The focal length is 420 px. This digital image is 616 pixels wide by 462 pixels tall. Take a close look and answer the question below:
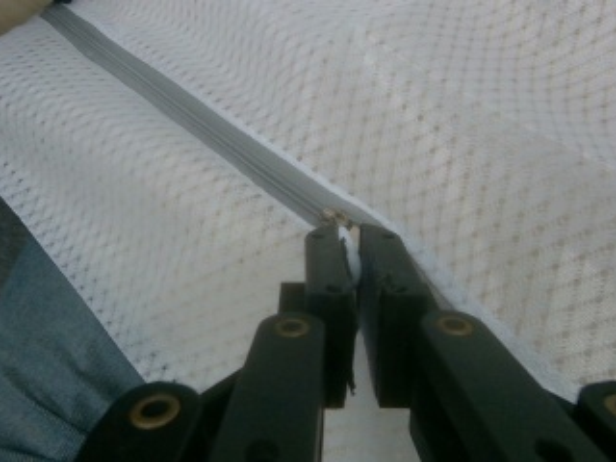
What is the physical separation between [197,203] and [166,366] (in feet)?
0.219

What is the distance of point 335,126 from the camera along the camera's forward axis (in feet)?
0.574

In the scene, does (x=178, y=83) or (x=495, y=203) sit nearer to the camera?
(x=495, y=203)

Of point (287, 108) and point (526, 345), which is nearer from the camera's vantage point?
point (526, 345)

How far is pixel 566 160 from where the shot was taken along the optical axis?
0.144 m

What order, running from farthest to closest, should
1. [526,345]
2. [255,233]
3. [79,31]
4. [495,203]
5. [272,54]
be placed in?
[79,31], [272,54], [255,233], [495,203], [526,345]

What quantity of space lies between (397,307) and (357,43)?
13.8 cm

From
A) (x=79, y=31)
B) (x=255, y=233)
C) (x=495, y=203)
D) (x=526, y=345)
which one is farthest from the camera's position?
(x=79, y=31)

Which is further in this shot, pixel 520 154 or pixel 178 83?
pixel 178 83

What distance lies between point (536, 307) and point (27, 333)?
26.5 centimetres

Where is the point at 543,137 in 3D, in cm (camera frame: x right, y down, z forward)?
(8.5, -3.4, 15.0)

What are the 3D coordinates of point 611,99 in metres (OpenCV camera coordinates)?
(0.109, -0.048, 0.149)

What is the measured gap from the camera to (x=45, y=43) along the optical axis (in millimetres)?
236

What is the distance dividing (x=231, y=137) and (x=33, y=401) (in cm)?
19.0

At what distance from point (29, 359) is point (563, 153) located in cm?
28.8

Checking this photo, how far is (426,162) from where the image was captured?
0.516 feet

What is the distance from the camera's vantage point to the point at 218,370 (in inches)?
6.36

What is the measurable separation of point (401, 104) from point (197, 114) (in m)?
0.093

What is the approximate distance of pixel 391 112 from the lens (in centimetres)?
16.6

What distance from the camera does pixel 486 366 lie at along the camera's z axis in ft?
0.197

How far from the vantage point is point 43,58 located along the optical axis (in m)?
0.226

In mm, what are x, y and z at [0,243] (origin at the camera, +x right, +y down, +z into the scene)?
(-805, 33, 1095)

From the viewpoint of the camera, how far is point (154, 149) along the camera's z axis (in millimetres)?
186
